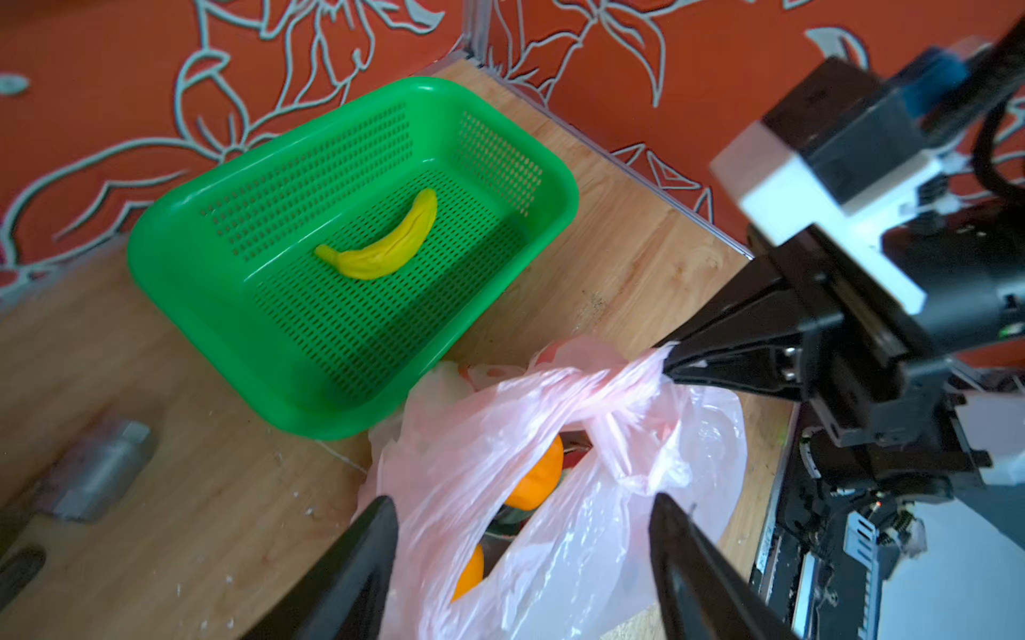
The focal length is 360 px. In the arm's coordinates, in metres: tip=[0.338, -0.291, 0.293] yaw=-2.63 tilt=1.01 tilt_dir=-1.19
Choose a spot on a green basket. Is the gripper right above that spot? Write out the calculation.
Green basket: pixel (322, 345)
Where the gripper would land: (479, 522)
Offset right in the picture ≈ -0.151 m
Offset up in the picture ≈ 0.152 m
Picture right, in the arm's axes = (cos(yaw), sin(yaw)) = (cos(-2.63), sin(-2.63)) = (-0.872, -0.490)
Picture up, in the arm's axes = (-sin(yaw), cos(yaw)) = (0.490, -0.872)
Move = offset right × picture right + offset up × picture up = -0.151 × (-0.872, -0.490) + 0.152 × (0.490, -0.872) = (0.206, -0.059) m
New position = tip + move = (0.338, -0.291) + (0.206, -0.059) = (0.544, -0.350) m
Length of the move = √(0.206² + (-0.059)²) = 0.214 m
Lined up (within 0.02 m)? 0.214 ≥ 0.02, so no
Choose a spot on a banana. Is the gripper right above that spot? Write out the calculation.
Banana: pixel (375, 261)
Where the gripper would land: (479, 522)
Offset right in the picture ≈ -0.112 m
Offset up in the picture ≈ 0.240 m
Picture right, in the arm's axes = (cos(yaw), sin(yaw)) = (cos(-2.63), sin(-2.63)) = (-0.872, -0.490)
Picture up, in the arm's axes = (-sin(yaw), cos(yaw)) = (0.490, -0.872)
Move = offset right × picture right + offset up × picture up = -0.112 × (-0.872, -0.490) + 0.240 × (0.490, -0.872) = (0.215, -0.154) m
New position = tip + move = (0.338, -0.291) + (0.215, -0.154) = (0.553, -0.445) m
Length of the move = √(0.215² + (-0.154)²) = 0.264 m
Lined up (within 0.02 m)? 0.264 ≥ 0.02, so no
